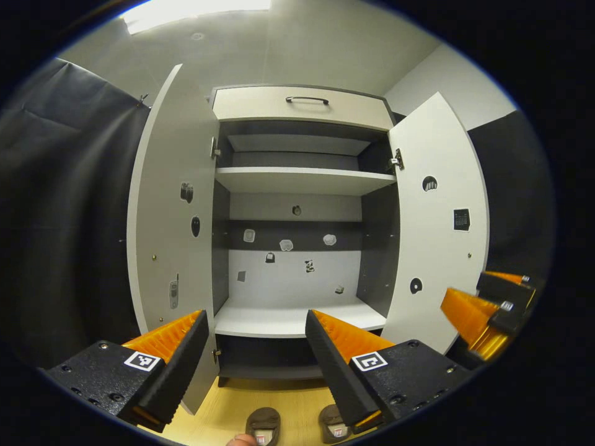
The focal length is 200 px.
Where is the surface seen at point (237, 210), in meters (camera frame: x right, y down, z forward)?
(-0.212, -0.050, 0.681)

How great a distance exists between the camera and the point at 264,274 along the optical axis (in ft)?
2.240

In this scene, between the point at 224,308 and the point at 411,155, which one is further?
the point at 224,308

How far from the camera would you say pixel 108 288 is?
42.9 centimetres

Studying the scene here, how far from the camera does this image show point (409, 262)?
398 millimetres

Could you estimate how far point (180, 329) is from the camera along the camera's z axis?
0.325ft

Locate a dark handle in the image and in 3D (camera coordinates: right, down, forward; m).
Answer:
[306, 98], at (0.042, -0.367, 0.427)

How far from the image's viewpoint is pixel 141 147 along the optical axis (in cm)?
15.7

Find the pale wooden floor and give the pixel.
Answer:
(240, 402)

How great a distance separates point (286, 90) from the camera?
43.1cm

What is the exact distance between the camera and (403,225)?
17.31 inches

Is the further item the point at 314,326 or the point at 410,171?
the point at 410,171

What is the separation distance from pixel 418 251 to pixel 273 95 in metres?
0.550

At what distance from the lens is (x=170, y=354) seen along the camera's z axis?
2.68 inches

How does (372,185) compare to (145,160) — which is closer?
(145,160)

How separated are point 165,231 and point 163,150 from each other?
0.403ft

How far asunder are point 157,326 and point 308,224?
0.601 metres

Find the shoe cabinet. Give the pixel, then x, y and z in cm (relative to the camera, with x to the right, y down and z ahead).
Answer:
[299, 179], at (0.7, -13.1, 52.3)

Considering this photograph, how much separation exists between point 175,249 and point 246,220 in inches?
17.50

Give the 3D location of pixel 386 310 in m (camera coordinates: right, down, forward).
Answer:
(0.259, 0.265, 0.463)
